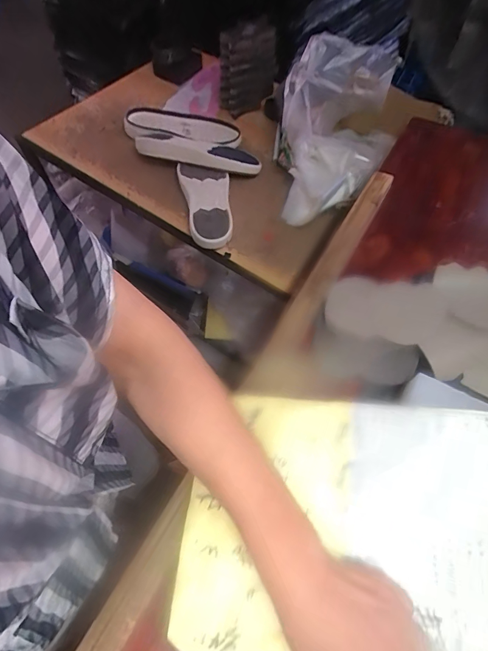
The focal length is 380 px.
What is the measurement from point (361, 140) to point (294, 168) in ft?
0.665

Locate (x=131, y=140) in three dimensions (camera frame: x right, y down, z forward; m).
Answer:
(-0.282, -0.465, 0.942)

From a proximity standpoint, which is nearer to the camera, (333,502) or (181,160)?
(333,502)

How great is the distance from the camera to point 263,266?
0.719 m

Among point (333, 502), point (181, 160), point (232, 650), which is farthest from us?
point (181, 160)

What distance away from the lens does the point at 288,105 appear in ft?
2.681

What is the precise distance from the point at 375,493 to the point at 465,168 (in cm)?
61.5

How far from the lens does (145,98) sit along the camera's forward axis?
1058 millimetres

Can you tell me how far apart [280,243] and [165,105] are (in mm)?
570

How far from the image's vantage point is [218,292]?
1244mm

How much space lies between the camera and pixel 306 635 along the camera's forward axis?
0.807ft

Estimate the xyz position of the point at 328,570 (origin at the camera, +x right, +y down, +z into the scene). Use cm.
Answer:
(5.9, 17.0, 26.0)

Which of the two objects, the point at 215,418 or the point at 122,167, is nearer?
the point at 215,418

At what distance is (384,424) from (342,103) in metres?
0.781

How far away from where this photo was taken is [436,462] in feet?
1.046

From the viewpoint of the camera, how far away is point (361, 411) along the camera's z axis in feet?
1.132

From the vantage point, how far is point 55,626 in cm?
38.9

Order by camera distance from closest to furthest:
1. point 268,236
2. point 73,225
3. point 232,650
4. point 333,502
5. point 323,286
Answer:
point 73,225 < point 232,650 < point 333,502 < point 323,286 < point 268,236

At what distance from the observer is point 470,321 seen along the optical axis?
44.0 cm

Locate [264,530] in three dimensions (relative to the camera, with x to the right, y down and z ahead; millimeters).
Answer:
(15, 144, 264)

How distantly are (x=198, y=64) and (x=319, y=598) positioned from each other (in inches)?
51.71

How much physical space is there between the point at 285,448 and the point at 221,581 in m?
0.115

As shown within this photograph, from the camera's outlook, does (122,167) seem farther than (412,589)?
Yes
